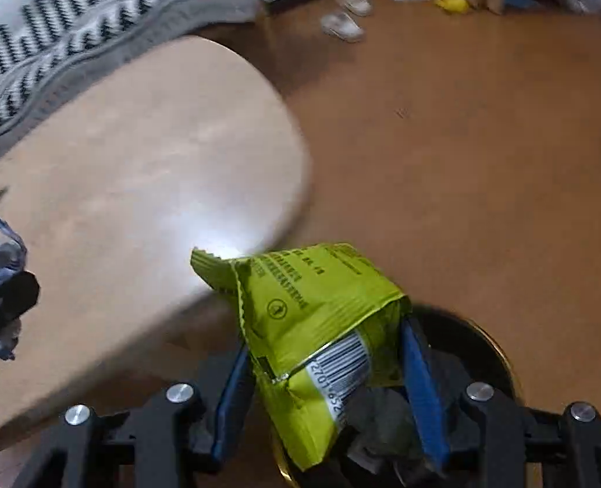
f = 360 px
Q1. Where along the depth axis is the surface at column 145, row 37, counting from the camera?
A1. 84.8 centimetres

Q2. Please tell me the depth of the surface at column 415, row 341 as seen from the camera.
A2. 9.7 centimetres

Q3. At which pixel can you see a green wrapper, and how far away, in centimeters? If something is missing from the image, reply "skip".
A3. column 317, row 323, 9.8 centimetres

Q4. Give a pixel on the bin, and its distance along the optical axis in centimeters. If something is missing from the image, reply "skip".
A4. column 498, row 358, 30.0 centimetres

